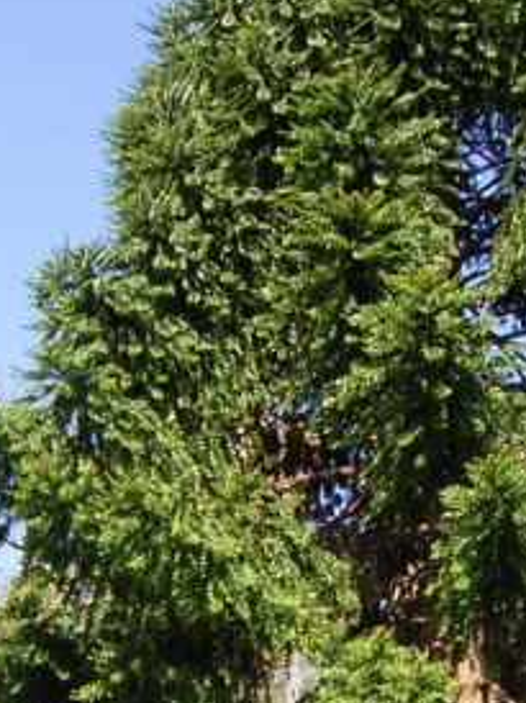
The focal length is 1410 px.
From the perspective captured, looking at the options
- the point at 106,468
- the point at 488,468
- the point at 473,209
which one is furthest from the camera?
the point at 473,209

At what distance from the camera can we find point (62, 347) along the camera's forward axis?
11.5 m

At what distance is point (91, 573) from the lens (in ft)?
34.4

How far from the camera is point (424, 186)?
12189mm

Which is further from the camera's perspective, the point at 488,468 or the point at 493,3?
the point at 493,3

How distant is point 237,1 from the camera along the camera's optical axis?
13837mm

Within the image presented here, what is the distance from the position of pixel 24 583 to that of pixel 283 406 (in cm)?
277

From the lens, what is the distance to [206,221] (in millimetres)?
12420

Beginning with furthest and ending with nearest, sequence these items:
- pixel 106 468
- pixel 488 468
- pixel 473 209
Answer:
pixel 473 209, pixel 106 468, pixel 488 468

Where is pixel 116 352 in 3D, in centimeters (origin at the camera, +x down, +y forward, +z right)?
(2, 1178, -120)

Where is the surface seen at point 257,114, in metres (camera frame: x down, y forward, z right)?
(-2.08, 12.85, -0.03)

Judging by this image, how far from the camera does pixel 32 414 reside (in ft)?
38.8

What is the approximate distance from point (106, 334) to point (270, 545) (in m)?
2.30

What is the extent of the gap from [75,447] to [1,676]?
1.99 m

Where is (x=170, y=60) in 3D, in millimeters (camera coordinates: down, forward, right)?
(-2787, 14127, -876)

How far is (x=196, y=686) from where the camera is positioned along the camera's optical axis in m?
10.5

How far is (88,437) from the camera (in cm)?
1153

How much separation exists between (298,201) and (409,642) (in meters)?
3.90

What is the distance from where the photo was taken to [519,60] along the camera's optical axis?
511 inches

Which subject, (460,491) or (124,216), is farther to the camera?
(124,216)

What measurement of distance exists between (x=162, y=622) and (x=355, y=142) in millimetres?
4116

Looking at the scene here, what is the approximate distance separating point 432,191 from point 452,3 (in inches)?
64.7

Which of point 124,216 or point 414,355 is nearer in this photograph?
point 414,355
